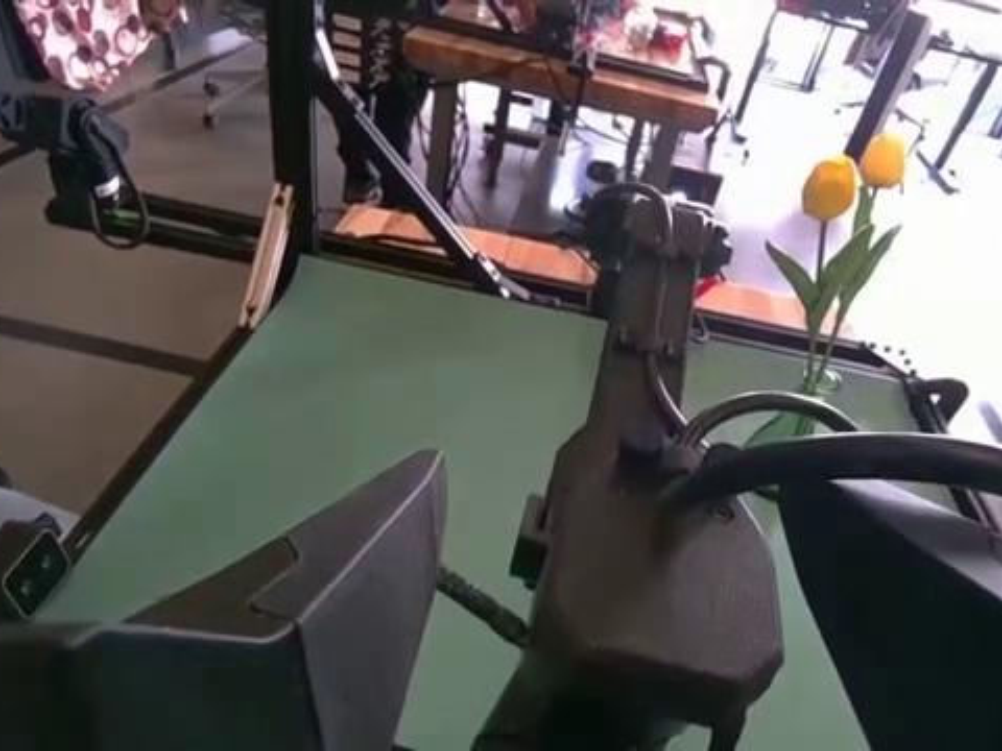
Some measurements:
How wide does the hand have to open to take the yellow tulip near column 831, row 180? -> 1.3 inches
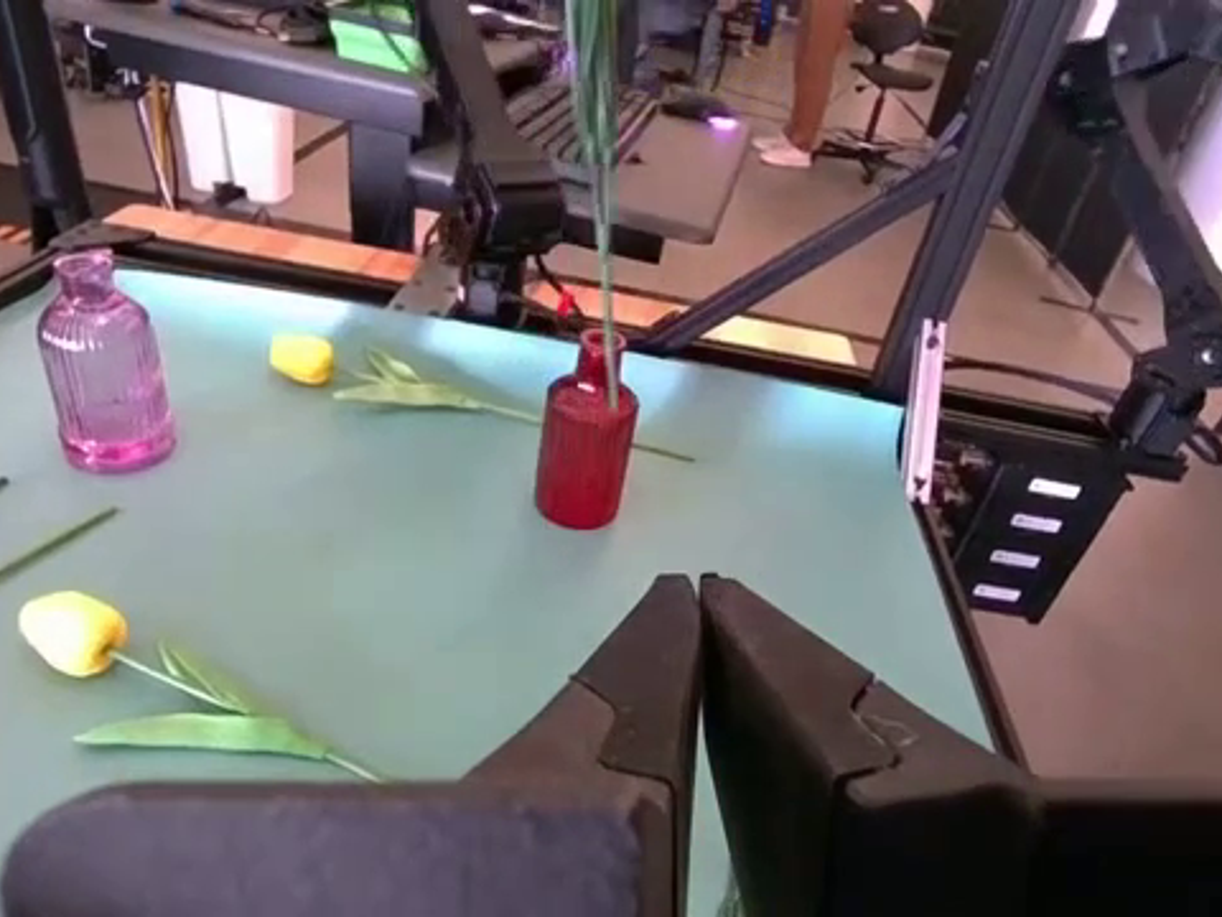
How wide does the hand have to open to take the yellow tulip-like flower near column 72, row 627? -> 1.9 inches
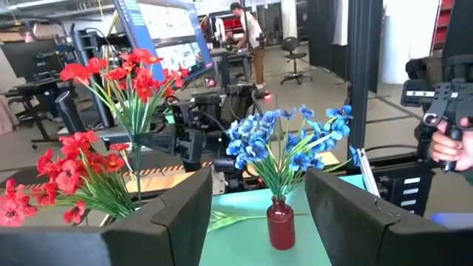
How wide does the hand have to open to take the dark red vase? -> 2.2 inches
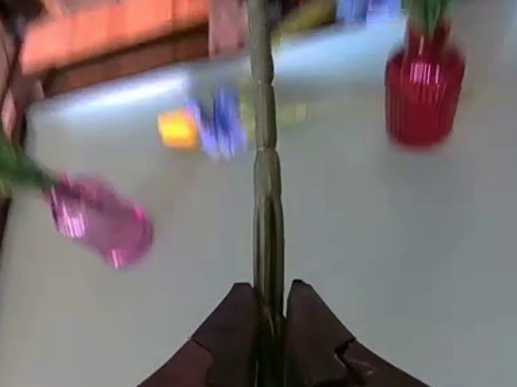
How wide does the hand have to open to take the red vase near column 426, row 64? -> 2.2 inches
